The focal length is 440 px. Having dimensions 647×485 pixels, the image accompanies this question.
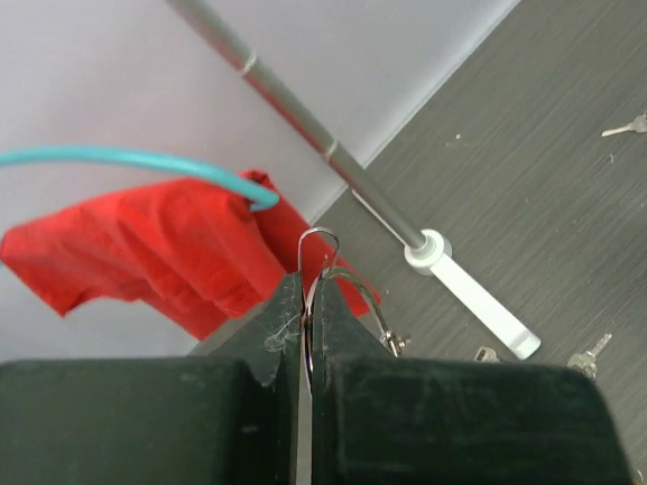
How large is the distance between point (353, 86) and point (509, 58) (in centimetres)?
24.1

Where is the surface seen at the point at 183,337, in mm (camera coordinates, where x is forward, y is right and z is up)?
(797, -256, -174)

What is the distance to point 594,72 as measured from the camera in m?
0.578

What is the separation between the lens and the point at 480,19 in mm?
724

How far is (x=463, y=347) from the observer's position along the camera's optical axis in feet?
1.705

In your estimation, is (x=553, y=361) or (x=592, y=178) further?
(x=592, y=178)

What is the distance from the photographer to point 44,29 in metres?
0.474

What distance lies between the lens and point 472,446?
3.2 cm

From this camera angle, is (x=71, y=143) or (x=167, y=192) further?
(x=71, y=143)

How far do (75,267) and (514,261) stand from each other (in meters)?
0.484

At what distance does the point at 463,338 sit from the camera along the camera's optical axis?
525mm

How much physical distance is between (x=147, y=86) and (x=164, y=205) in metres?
0.322

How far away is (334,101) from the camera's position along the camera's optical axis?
0.687m

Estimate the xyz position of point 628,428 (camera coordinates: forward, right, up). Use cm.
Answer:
(40.2, 27.5, -16.8)

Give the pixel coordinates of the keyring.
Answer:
[319, 241]

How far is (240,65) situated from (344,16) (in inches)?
14.05

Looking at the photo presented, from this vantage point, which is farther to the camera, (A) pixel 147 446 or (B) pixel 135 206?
(B) pixel 135 206

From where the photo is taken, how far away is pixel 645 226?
46.5 centimetres
